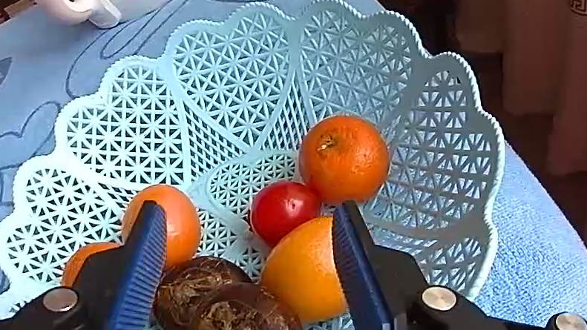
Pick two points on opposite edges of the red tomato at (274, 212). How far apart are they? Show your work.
Physical size: about 3.0 cm
Opposite edges: (251, 228), (311, 188)
Size in the image = sqrt((311 - 251)^2 + (228 - 188)^2) = 72 px
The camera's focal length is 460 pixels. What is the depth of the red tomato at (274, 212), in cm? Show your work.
Distance from the camera = focal length * physical size / size in the image = 460 * 3.0 / 72 = 19.2 cm
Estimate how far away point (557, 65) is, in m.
0.768
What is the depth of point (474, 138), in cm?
14.9
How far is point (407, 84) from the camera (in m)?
0.194
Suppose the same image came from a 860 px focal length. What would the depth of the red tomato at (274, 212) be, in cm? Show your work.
Distance from the camera = focal length * physical size / size in the image = 860 * 3.0 / 72 = 35.8 cm
